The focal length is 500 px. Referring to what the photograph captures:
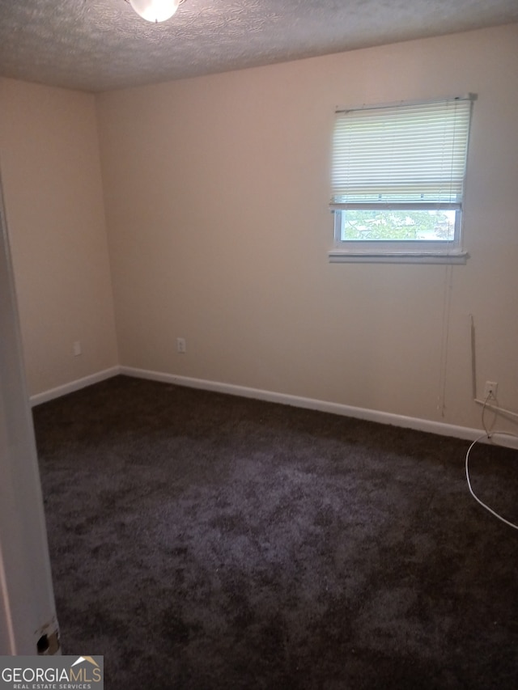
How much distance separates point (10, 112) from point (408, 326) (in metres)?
3.20

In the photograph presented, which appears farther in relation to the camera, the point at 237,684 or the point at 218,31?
the point at 218,31

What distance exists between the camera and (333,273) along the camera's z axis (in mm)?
3557

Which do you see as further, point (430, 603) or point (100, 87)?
point (100, 87)

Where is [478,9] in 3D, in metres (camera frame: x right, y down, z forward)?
(1.09, -1.66, 2.50)

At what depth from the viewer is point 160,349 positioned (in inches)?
178

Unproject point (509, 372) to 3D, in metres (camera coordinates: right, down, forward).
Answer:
(1.54, 0.17, 3.11)

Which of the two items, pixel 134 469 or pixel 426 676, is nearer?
pixel 426 676

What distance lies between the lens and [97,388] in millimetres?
4434

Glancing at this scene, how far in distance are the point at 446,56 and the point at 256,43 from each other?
1103mm

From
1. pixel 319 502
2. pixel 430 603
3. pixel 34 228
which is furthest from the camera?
pixel 34 228

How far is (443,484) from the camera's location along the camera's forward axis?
2799 mm

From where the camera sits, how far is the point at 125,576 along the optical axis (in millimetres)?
2137

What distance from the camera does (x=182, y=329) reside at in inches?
171

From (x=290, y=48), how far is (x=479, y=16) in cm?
107

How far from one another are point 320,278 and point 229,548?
2.01m

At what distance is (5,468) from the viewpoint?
1.95 feet

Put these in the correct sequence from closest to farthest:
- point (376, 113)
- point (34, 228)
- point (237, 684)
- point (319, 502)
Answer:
point (237, 684), point (319, 502), point (376, 113), point (34, 228)

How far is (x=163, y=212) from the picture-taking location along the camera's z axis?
13.7ft

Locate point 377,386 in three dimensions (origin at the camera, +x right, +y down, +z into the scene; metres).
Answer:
(0.84, 0.29, 3.58)

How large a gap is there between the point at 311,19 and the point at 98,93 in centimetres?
232

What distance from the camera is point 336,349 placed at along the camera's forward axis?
3.68 m

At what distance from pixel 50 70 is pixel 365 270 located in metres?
2.54
